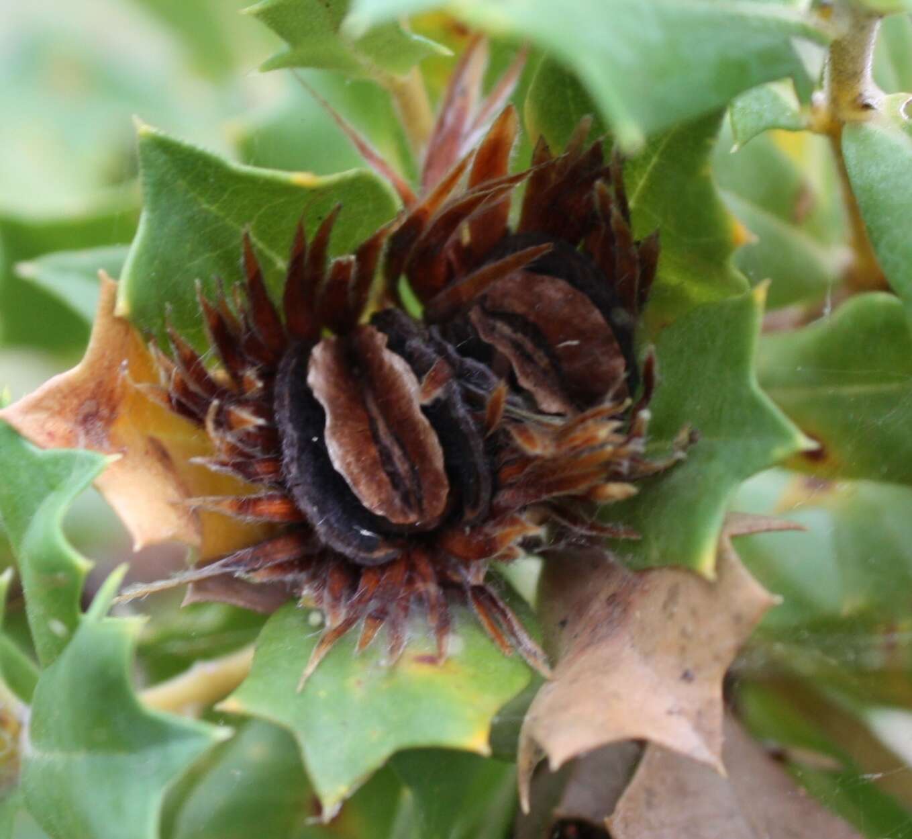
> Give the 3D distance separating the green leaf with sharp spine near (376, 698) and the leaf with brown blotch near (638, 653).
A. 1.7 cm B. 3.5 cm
A
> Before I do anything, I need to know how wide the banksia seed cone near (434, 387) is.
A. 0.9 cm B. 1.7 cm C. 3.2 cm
C
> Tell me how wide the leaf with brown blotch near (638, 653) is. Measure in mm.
22 mm
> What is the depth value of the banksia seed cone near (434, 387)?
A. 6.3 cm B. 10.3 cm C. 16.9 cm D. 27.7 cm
B
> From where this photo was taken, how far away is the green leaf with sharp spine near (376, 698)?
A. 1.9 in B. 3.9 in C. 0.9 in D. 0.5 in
B
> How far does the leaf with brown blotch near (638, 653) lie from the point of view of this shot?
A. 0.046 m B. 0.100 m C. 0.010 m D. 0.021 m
B
